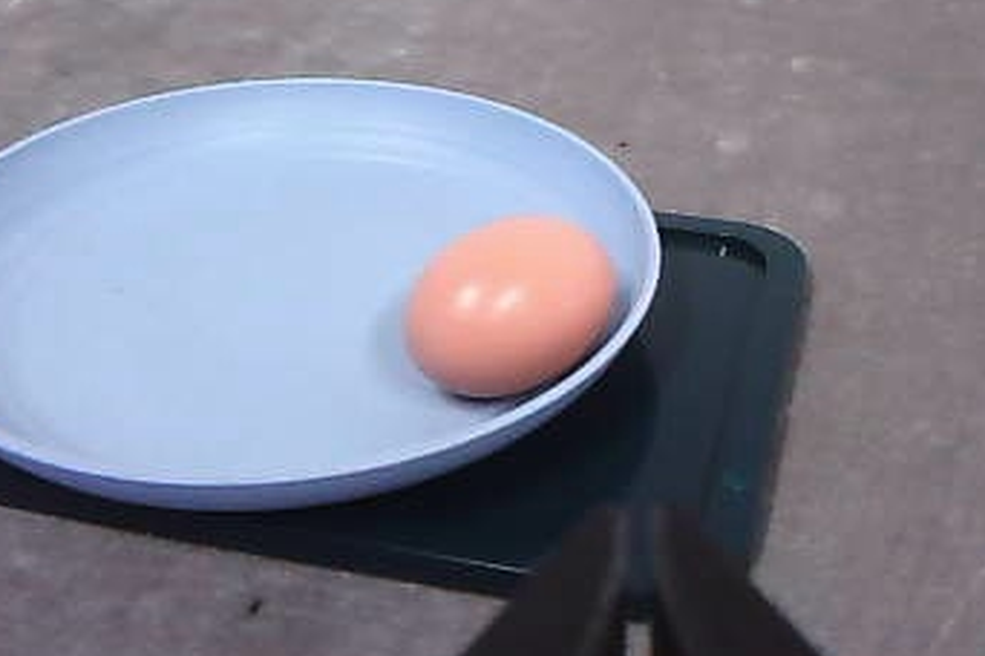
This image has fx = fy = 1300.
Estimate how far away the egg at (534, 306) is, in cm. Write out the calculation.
True span ≈ 5.1 cm
Endpoints: (410, 306), (614, 306)
Apparent span = 614 - 410 = 204 px
Depth = focal length × true span / apparent span = 1300 × 5.1 / 204 = 32.5 cm
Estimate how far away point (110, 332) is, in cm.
35.2
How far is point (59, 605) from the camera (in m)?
0.282
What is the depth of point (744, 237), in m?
0.408
